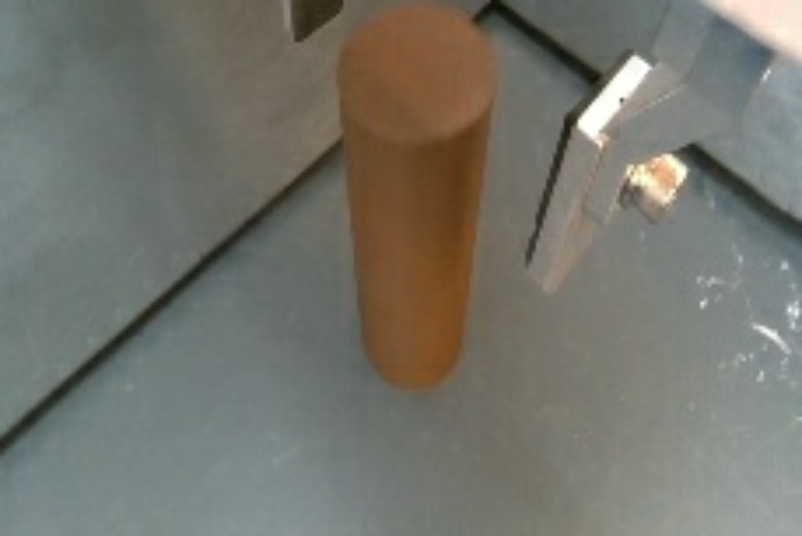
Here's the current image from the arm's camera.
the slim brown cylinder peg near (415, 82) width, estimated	0.034 meters
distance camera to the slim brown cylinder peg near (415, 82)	0.136 meters
